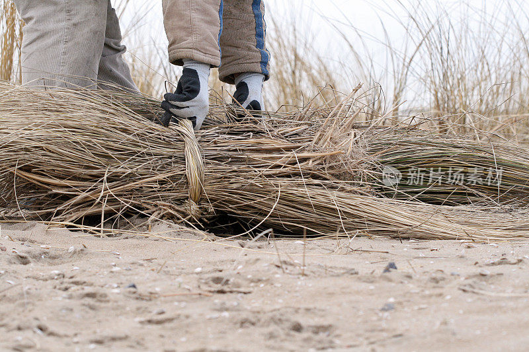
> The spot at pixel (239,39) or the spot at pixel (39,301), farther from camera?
spot at pixel (239,39)
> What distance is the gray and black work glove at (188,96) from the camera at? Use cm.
168
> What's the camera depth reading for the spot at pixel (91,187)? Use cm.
167
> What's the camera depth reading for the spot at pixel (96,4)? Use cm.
184
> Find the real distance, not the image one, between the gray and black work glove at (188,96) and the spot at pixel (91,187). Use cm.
31
